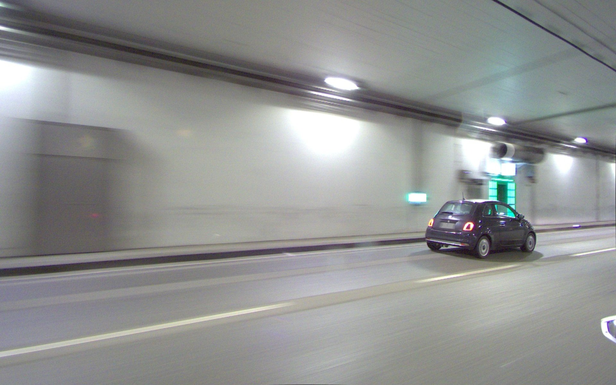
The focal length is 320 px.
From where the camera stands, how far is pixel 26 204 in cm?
648

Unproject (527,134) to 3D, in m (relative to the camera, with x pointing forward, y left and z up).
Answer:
(17.01, -11.72, 3.14)

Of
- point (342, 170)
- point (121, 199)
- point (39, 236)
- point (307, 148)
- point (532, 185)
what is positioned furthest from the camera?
point (532, 185)

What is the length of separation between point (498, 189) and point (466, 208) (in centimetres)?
993

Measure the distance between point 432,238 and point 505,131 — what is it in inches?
420

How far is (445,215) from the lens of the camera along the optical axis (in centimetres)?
776

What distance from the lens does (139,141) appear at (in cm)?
770

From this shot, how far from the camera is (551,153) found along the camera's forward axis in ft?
61.0

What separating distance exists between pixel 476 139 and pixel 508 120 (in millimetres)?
2023

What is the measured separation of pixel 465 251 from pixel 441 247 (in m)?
0.67

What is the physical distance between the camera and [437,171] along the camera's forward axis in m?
13.4

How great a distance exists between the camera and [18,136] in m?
6.44

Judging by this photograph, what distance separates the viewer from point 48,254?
6511 mm

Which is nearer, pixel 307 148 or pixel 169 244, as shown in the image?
pixel 169 244

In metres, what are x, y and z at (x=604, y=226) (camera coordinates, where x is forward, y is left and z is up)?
(16.80, -15.66, -1.63)

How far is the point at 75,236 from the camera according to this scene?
688cm

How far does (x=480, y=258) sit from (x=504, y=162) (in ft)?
32.7

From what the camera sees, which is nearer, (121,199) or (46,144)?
(46,144)

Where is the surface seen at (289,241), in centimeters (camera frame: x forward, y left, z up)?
(892, 58, -126)

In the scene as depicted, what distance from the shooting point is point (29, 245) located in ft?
21.4

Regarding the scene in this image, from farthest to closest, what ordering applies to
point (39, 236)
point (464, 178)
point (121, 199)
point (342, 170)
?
point (464, 178)
point (342, 170)
point (121, 199)
point (39, 236)

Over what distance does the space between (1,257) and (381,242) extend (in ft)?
29.6

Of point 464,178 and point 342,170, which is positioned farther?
point 464,178
